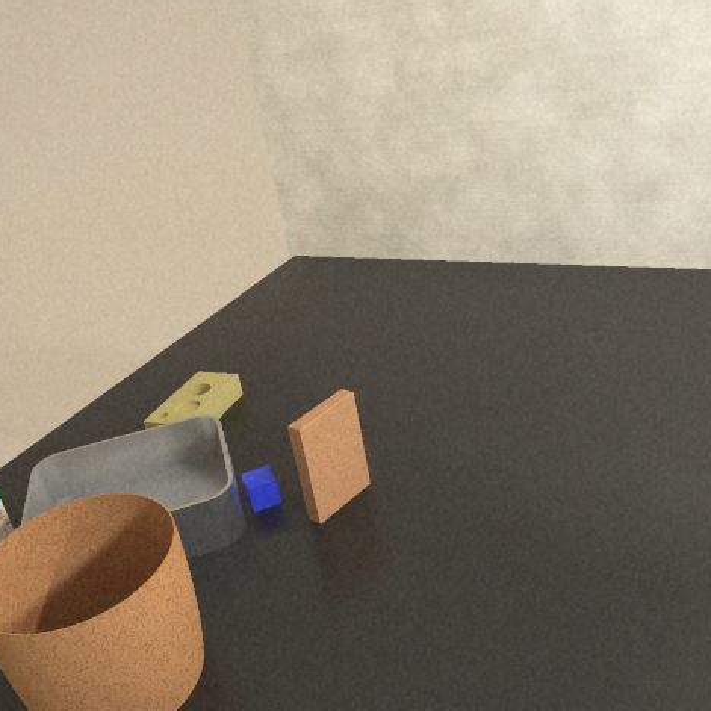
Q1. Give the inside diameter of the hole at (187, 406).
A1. 2.9 centimetres

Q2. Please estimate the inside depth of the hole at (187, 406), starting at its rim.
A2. 0.5 centimetres

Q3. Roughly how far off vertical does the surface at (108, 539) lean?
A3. 2°

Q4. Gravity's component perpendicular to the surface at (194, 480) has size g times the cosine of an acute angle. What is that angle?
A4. 0°

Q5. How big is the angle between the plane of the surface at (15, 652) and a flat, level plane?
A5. 89°

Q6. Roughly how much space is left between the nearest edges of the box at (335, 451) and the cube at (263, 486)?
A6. 4.3 centimetres

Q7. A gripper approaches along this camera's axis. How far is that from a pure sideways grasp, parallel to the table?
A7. 27°

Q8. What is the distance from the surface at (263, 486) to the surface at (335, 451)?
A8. 8.4 centimetres

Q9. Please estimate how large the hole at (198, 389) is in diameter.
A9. 2.9 centimetres

